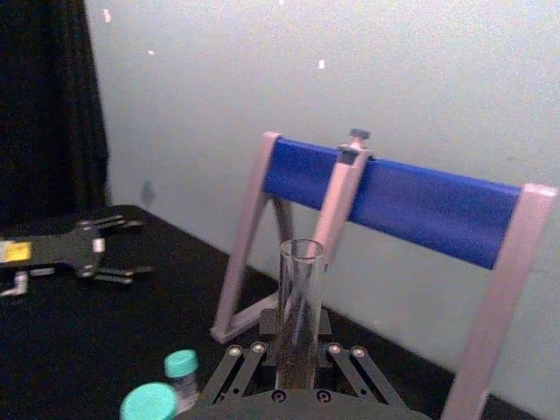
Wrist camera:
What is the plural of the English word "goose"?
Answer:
Geese
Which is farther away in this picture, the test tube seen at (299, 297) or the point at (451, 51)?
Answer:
the point at (451, 51)
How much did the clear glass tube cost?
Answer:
I can't tell the tube's price from a photo.
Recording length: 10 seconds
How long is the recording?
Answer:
10 seconds
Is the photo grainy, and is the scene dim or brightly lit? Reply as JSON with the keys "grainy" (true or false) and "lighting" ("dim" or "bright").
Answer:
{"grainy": true, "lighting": "dim"}
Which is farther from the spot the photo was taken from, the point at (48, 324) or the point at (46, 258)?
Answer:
the point at (48, 324)
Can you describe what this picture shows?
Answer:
A clear glass tube stands upright between the dark fingers of a gripper, with teal-capped containers, a pinkish frame with a blue band and a dark mechanical device on a black surface behind it.
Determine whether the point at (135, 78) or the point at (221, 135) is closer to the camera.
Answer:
the point at (221, 135)
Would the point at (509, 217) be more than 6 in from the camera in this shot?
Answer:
yes
